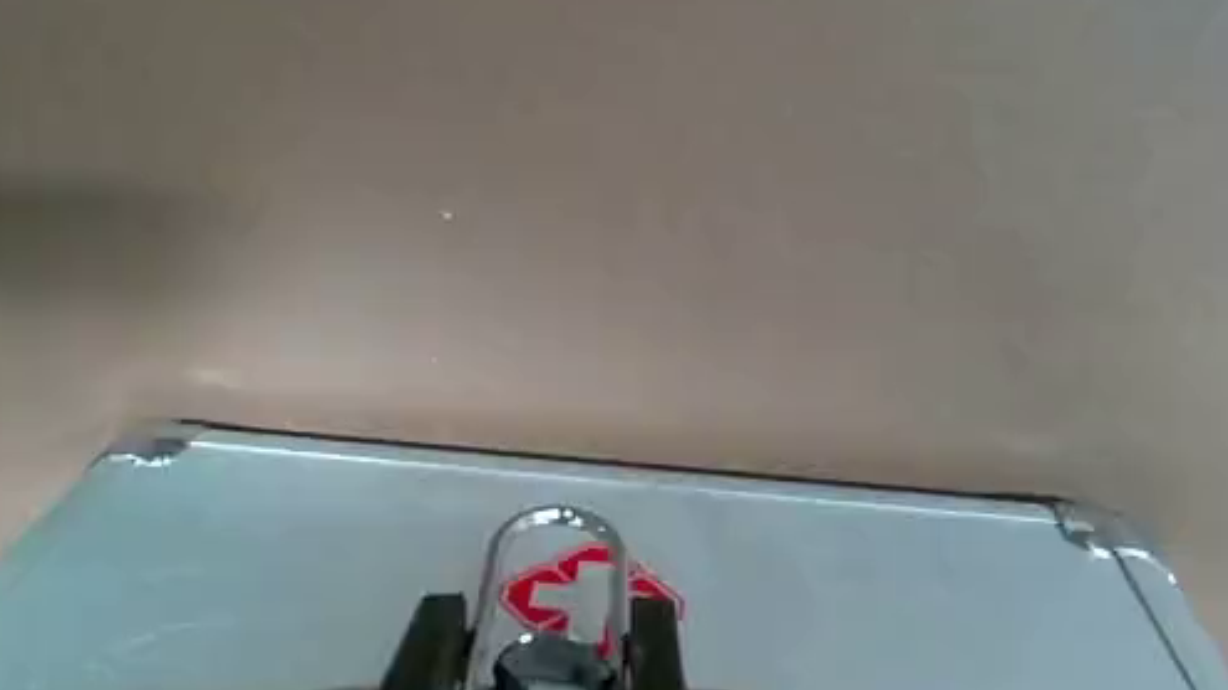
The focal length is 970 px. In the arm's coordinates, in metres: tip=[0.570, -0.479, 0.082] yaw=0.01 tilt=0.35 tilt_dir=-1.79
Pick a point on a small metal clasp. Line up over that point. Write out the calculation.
Small metal clasp: pixel (547, 557)
Going straight down, the gripper lands at: (555, 627)
Offset right in the picture ≈ -0.005 m
Offset up in the picture ≈ -0.007 m, ignoring height (the point only appears above the landing spot because of the viewpoint)
Picture right, in the arm's axes = (cos(yaw), sin(yaw)) = (cos(0.01), sin(0.01)) = (1.000, 0.010)
Picture up, in the arm's axes = (-sin(yaw), cos(yaw)) = (-0.010, 1.000)
Move = offset right × picture right + offset up × picture up = -0.005 × (1.000, 0.010) + (-0.007) × (-0.010, 1.000) = (-0.005, -0.007) m
Goal = tip + move = (0.570, -0.479) + (-0.005, -0.007) = (0.565, -0.486) m
Length of the move = √((-0.005)² + (-0.007)²) = 0.009 m
Lined up before moving (within 0.02 m)? 0.009 < 0.02, so yes
